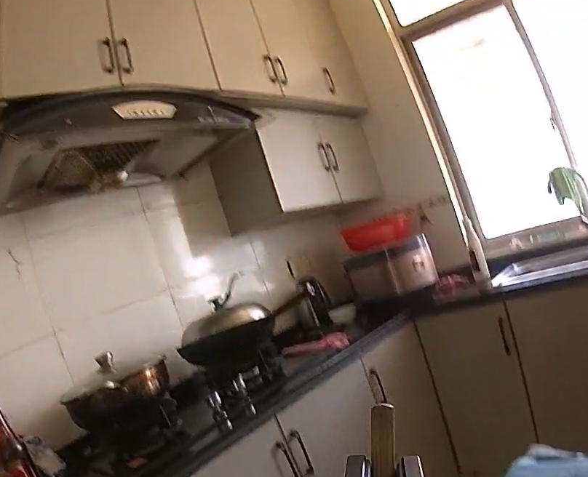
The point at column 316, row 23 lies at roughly two hundred five centimetres from the camera.
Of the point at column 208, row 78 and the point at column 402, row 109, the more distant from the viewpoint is the point at column 402, row 109.
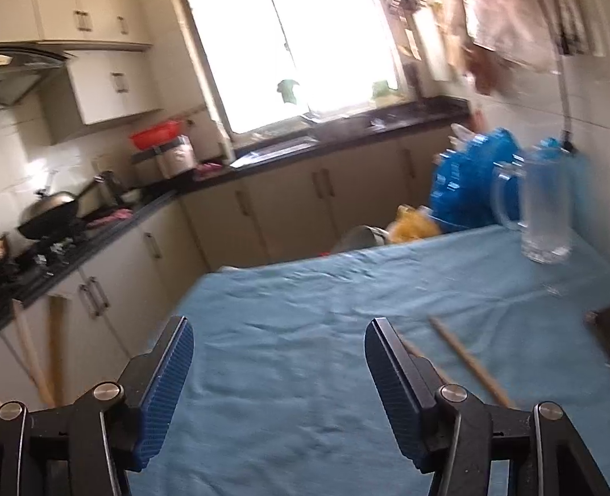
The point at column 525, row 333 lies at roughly thirty-two centimetres from the camera.
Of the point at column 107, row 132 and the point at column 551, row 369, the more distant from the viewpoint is the point at column 107, row 132.
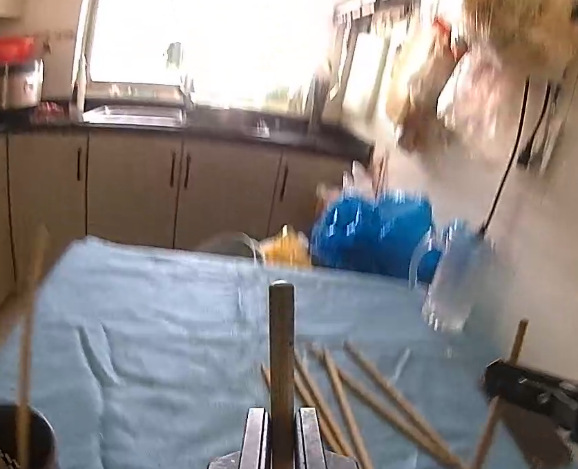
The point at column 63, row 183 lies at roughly one hundred forty-nine centimetres from the camera.
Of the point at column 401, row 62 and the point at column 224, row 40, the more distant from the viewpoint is the point at column 224, row 40.
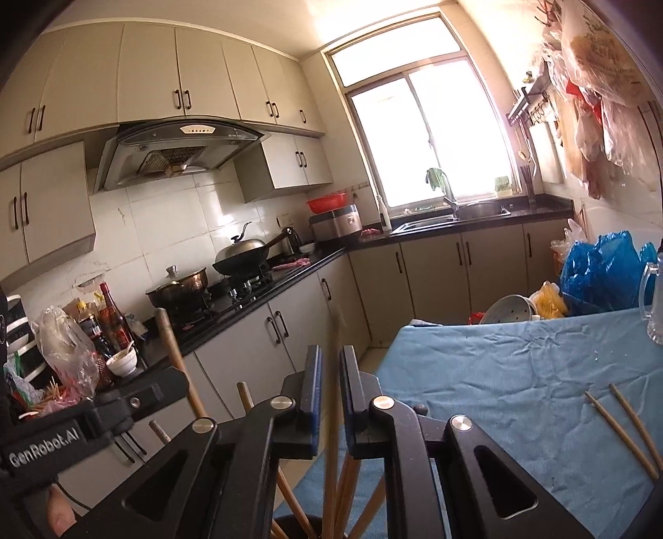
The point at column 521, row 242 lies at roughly one hundred four centimetres from the camera.
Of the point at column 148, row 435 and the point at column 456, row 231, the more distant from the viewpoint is the point at column 456, row 231.
